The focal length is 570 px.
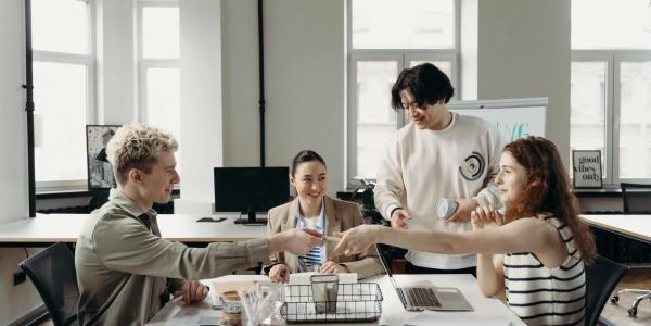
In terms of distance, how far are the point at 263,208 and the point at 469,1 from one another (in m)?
3.07

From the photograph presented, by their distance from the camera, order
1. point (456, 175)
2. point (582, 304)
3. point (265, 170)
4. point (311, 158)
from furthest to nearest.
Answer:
1. point (265, 170)
2. point (311, 158)
3. point (456, 175)
4. point (582, 304)

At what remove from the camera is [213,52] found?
531 centimetres

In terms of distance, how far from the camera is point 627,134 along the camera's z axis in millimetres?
5988

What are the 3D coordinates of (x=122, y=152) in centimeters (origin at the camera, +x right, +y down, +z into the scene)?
(-68, -3, 190)

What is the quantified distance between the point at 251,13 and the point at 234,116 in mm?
1014

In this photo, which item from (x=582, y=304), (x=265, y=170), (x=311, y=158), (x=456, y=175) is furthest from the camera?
(x=265, y=170)

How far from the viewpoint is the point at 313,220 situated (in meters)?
2.74

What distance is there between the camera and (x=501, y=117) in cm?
476

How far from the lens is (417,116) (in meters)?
2.41

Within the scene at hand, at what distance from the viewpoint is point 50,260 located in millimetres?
2090

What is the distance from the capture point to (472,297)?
2.06 metres

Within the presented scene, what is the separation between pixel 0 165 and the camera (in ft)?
12.8

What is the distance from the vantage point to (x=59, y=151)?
5738 millimetres

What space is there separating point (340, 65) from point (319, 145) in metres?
0.80

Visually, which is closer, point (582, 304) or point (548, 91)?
point (582, 304)

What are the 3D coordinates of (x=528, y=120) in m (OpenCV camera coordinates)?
(1.67, -0.35, 4.65)

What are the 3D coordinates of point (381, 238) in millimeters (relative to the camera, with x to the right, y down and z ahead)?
(178, 240, 1803)

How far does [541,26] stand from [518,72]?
1.61 ft

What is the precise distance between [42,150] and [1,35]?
1938mm

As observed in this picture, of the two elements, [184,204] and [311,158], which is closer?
[311,158]

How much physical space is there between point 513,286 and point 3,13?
3814mm
